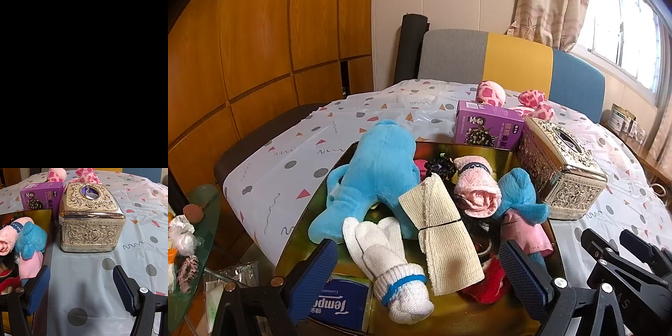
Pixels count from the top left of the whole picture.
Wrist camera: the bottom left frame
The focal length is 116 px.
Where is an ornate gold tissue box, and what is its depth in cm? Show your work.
Location: (91, 219)
Edges: (58, 217), (125, 217)
Apparent span = 125 - 58 = 67 px
Physical span: about 11.4 cm
Depth = focal length * physical span / apparent span = 116 * 11.4 / 67 = 19.7 cm
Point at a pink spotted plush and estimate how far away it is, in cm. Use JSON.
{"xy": [85, 174], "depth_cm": 29.4}
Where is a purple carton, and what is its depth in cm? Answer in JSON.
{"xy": [41, 196], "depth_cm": 28.0}
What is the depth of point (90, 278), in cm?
19.9
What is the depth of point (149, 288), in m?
0.178
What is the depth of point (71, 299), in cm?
16.8
